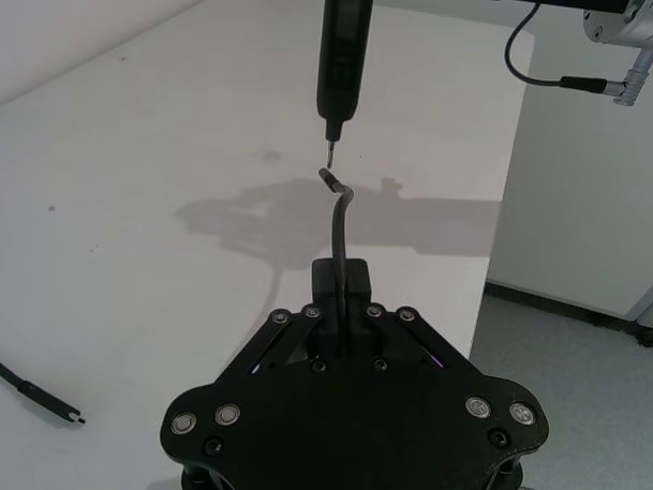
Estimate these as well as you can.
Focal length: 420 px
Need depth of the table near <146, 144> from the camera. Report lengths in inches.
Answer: 15.6
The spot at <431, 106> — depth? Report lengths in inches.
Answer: 18.0
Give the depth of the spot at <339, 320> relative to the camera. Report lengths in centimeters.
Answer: 15.1
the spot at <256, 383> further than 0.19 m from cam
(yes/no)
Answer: no
